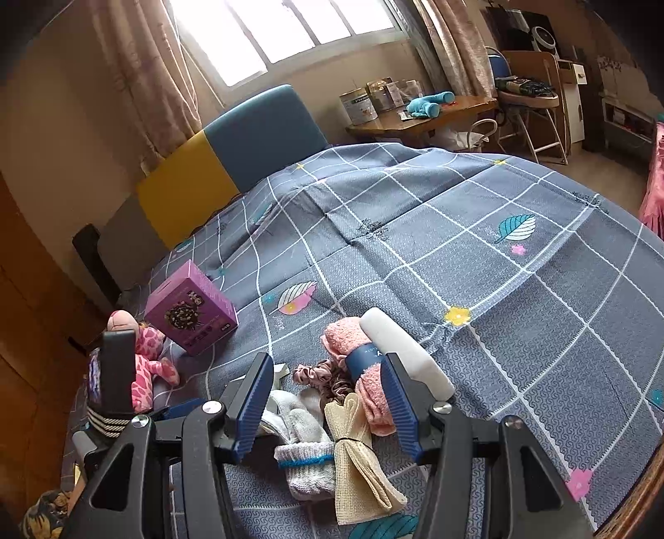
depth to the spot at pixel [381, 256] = 0.338m
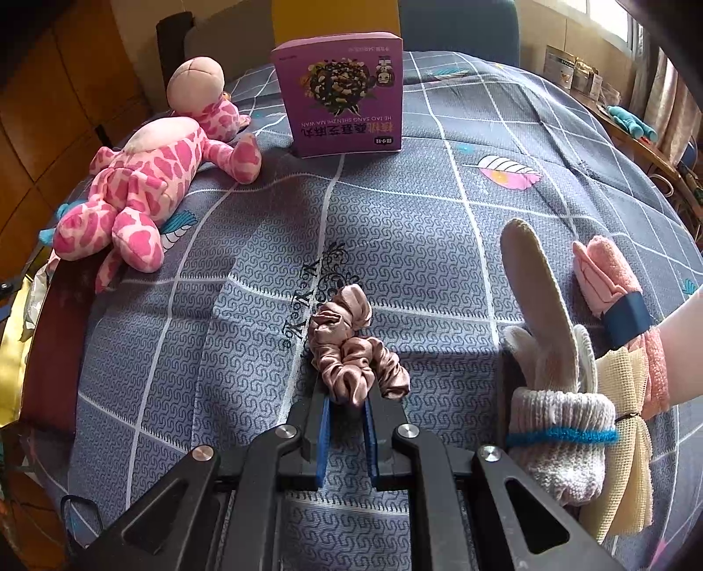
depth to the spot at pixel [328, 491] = 0.093m
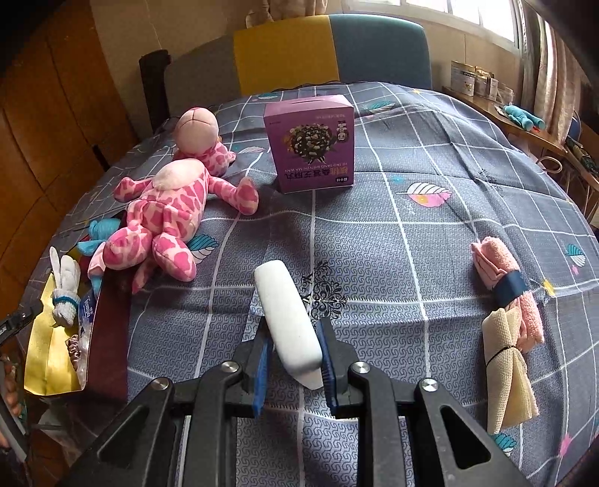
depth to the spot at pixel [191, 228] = 0.251m
